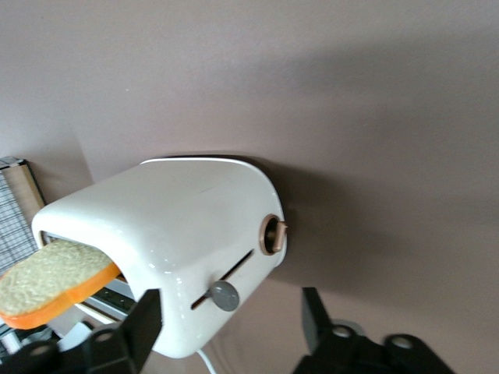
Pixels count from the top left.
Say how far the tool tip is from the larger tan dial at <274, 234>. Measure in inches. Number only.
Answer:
5.4
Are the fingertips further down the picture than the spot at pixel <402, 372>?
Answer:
no
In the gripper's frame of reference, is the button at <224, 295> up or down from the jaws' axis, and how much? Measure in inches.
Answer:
1.3 down
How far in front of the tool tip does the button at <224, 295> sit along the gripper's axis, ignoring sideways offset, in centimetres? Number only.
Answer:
5.7
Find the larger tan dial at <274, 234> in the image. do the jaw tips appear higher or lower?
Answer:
lower
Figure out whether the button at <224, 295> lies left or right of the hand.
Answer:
left
